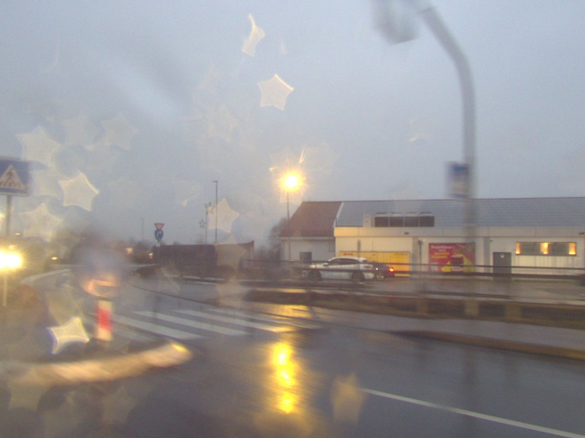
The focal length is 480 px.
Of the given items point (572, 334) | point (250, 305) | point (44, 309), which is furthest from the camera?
point (250, 305)

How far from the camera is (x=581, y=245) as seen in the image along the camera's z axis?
3629 centimetres

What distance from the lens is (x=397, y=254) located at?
1499 inches

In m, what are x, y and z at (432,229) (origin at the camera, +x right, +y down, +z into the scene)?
(11.01, 0.85, 38.30)

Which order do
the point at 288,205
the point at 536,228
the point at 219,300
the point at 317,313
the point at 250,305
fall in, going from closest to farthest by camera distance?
the point at 317,313
the point at 250,305
the point at 219,300
the point at 288,205
the point at 536,228

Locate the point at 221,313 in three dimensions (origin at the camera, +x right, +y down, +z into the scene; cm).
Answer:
(-183, 239, 1216)

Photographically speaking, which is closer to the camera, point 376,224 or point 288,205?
point 288,205

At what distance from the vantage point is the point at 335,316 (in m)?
11.9

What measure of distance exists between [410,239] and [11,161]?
107ft

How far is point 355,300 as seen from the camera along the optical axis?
13.1 meters

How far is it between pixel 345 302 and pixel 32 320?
338 inches

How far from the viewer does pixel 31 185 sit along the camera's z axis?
34.4 ft

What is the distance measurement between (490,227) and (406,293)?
2607 cm

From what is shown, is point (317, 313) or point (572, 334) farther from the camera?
point (317, 313)

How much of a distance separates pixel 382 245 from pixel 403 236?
182cm

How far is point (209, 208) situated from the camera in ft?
154

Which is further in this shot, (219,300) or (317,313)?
(219,300)

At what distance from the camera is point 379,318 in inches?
455

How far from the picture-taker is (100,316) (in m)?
10.3

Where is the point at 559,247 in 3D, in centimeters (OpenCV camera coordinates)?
(1981, 210, 3661)

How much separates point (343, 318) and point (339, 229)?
28188 mm

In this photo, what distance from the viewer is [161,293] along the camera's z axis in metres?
5.96

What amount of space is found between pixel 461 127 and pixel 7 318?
10.6m
